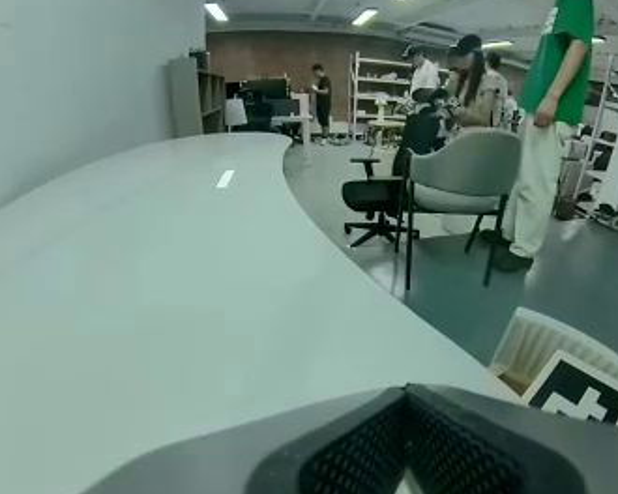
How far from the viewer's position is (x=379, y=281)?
1.381m

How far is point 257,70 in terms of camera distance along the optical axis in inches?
214.12

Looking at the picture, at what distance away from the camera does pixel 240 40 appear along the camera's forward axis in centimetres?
517.4

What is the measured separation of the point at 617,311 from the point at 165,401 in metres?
1.863

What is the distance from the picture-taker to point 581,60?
72.3 centimetres

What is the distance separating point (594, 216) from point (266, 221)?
310.4cm

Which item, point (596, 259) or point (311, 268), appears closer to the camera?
point (311, 268)

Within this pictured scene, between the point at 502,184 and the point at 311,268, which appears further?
the point at 502,184

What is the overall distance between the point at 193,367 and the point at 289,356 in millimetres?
47

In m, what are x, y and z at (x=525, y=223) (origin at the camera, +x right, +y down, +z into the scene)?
(1.159, -0.135, 1.236)

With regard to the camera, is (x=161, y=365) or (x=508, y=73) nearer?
(x=161, y=365)

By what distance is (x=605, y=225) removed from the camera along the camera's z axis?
5.704ft

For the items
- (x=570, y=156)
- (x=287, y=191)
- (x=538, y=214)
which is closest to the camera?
(x=287, y=191)

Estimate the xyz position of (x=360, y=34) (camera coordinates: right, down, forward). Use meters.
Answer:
(0.771, -4.318, 4.944)

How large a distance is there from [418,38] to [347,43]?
4.840 feet

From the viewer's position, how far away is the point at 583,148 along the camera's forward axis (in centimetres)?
240.6

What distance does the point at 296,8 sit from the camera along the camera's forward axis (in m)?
4.524

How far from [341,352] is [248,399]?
0.159 feet

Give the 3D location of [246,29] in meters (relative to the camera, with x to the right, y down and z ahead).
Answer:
(-1.503, -4.259, 5.046)

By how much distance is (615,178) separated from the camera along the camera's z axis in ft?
5.415

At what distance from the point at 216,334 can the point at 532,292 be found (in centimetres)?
156.6

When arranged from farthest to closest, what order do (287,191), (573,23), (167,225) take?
(573,23), (287,191), (167,225)

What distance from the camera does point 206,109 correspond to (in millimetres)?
1521
